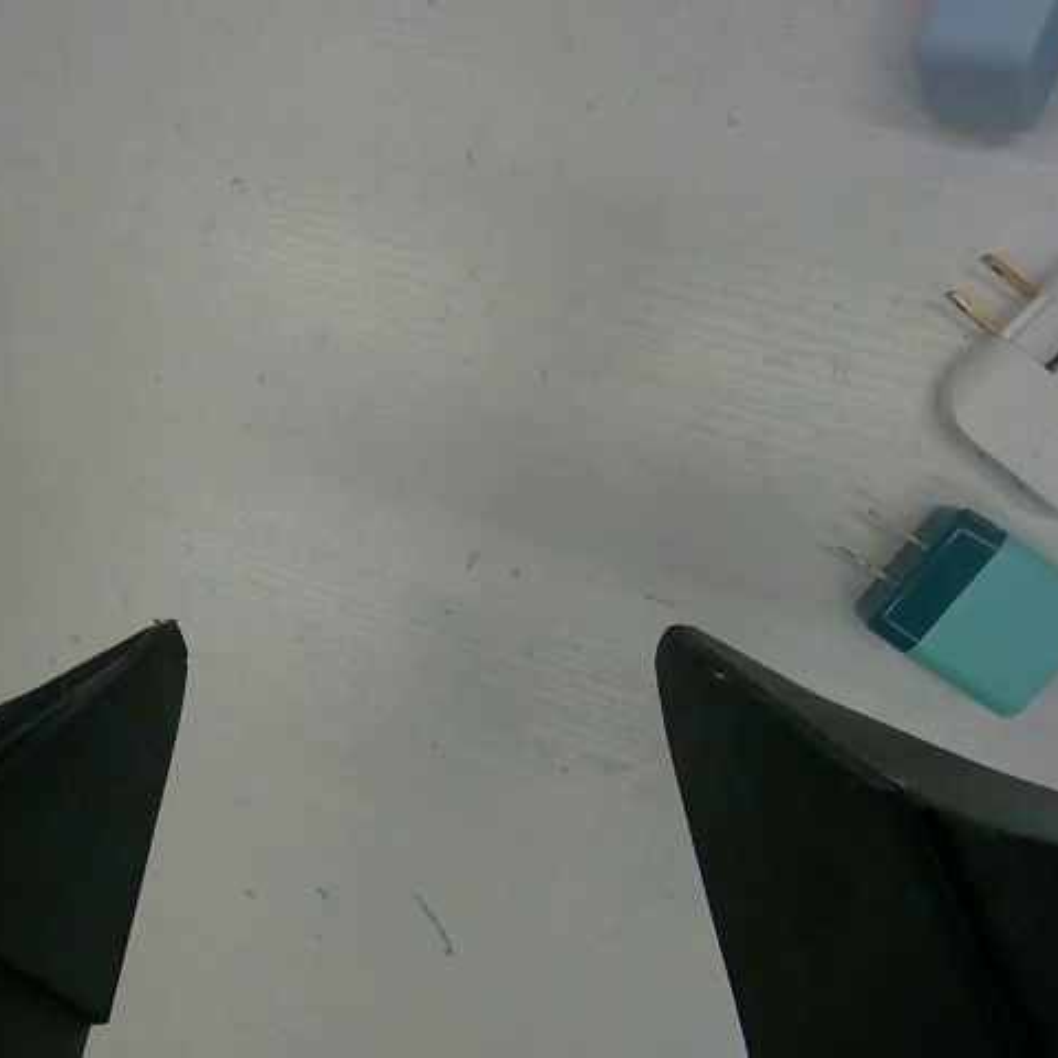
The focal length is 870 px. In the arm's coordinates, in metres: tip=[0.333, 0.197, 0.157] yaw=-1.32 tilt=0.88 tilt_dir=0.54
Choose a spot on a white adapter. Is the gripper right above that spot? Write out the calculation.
White adapter: at (1030, 395)
Where the gripper would land: (564, 578)
Error right in the image ≈ 0.126 m
Error up in the image ≈ 0.053 m
Image right, in the arm's axes = (cos(yaw), sin(yaw)) = (cos(-1.32), sin(-1.32)) = (0.248, -0.969)
Image up, in the arm's axes = (-sin(yaw), cos(yaw)) = (0.969, 0.248)
Move = error right * image right + error up * image up = 0.126 * (0.248, -0.969) + 0.053 * (0.969, 0.248) = (0.083, -0.109) m
Target = tip + move = (0.333, 0.197) + (0.083, -0.109) = (0.416, 0.088) m
Distance to move = sqrt(0.083^2 + (-0.109)^2) = 0.137 m
Lined up (within 0.02 m)? 0.137 >= 0.02, so no
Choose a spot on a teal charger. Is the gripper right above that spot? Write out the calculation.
Teal charger: at (970, 605)
Where the gripper would land: (564, 578)
Error right in the image ≈ 0.112 m
Error up in the image ≈ -0.002 m
Image right, in the arm's axes = (cos(yaw), sin(yaw)) = (cos(-1.32), sin(-1.32)) = (0.248, -0.969)
Image up, in the arm's axes = (-sin(yaw), cos(yaw)) = (0.969, 0.248)
Move = error right * image right + error up * image up = 0.112 * (0.248, -0.969) + (-0.002) * (0.969, 0.248) = (0.026, -0.109) m
Target = tip + move = (0.333, 0.197) + (0.026, -0.109) = (0.359, 0.088) m
Distance to move = sqrt(0.026^2 + (-0.109)^2) = 0.112 m
Lined up (within 0.02 m)? 0.112 >= 0.02, so no
